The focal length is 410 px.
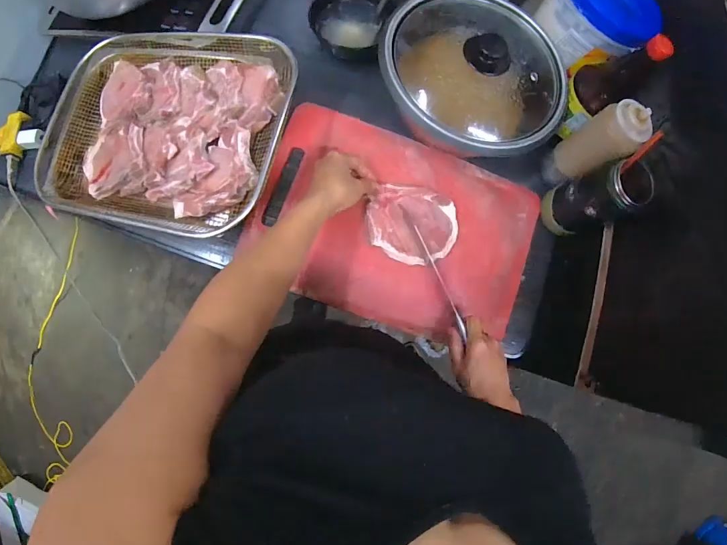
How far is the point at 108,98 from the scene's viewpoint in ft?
1.62

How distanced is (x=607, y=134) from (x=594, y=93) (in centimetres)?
8.9

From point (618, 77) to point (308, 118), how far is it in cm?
44.5

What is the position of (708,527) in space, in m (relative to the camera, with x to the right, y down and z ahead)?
(1.865, 1.430, 1.308)

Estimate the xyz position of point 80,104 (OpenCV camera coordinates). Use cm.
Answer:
(-44.0, -25.4, 48.2)

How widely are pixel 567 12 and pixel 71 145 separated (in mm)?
734

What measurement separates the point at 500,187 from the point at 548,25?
27.1 centimetres

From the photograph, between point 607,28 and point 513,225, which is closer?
point 607,28

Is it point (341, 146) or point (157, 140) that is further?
point (341, 146)

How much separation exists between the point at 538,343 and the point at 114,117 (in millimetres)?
724

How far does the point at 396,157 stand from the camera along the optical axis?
0.57 metres

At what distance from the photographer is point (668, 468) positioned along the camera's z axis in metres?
1.30

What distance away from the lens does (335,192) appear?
0.45 meters

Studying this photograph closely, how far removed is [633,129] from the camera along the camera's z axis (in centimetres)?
37.5

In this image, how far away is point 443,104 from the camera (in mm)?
580

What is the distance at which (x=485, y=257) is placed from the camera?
56.6 centimetres

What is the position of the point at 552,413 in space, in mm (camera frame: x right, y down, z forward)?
(705, 536, 1372)

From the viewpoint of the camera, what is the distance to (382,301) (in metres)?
0.55

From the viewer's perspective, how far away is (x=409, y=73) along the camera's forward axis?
1.893 ft

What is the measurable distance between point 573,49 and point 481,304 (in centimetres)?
40.4
